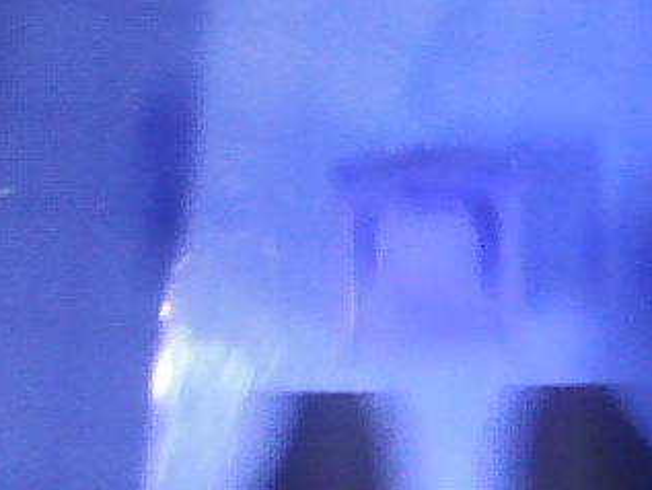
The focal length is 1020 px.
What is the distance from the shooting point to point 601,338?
0.790 ft

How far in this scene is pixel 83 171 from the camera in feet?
0.91

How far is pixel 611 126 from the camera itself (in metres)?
0.26

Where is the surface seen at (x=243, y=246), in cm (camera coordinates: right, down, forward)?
(-2.0, 0.0, 25.9)

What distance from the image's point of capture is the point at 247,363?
0.819ft

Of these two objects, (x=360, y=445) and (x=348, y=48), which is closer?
(x=360, y=445)

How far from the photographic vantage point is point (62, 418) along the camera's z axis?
0.27m

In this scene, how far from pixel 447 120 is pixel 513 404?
0.249 feet

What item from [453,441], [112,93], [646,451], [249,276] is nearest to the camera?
[646,451]

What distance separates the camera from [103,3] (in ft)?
0.93

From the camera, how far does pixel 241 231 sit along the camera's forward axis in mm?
261

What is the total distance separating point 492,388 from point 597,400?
12.6 centimetres

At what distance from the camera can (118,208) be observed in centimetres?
27.4

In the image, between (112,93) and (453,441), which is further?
(112,93)

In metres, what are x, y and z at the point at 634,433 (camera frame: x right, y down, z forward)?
(0.028, 0.017, 0.093)

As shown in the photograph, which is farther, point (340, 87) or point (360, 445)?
point (340, 87)

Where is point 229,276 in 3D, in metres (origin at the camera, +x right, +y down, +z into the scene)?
(-0.024, 0.008, 0.258)

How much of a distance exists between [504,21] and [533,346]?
0.294 ft

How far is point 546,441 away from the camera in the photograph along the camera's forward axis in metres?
0.10

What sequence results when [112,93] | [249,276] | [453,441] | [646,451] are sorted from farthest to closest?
[112,93] > [249,276] > [453,441] > [646,451]

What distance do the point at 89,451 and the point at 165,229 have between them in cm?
5.8

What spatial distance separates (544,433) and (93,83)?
8.18 inches
